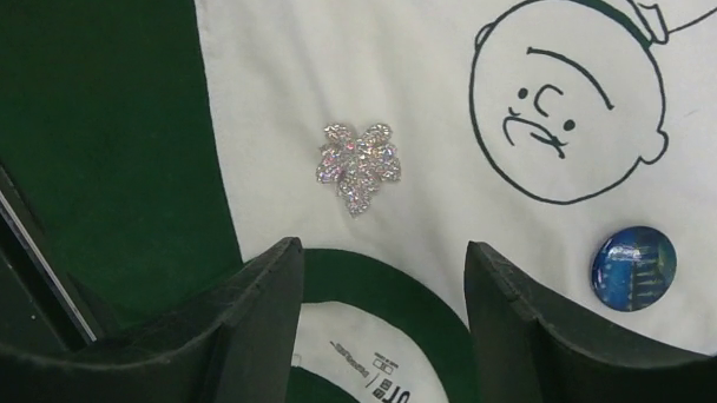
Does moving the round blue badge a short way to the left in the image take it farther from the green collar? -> no
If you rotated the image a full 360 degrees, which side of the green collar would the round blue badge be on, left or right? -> right
